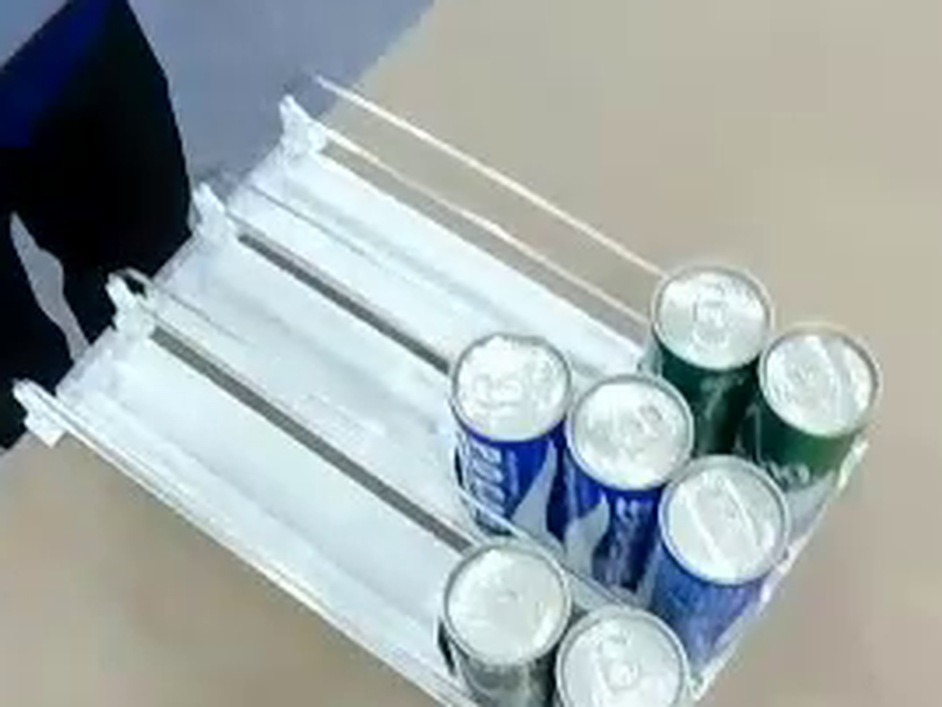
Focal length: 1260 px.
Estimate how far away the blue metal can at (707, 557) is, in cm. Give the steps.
Real size ≈ 4.6 cm
Endpoints: (661, 534), (764, 586)
Size in the image = √((764 − 661)² + (586 − 534)²) = 115 px
Depth = focal length × real size / size in the image = 1260 × 4.6 / 115 = 50.4 cm
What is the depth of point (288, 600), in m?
0.640
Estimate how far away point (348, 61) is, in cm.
192.7
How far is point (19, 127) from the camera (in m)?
0.841
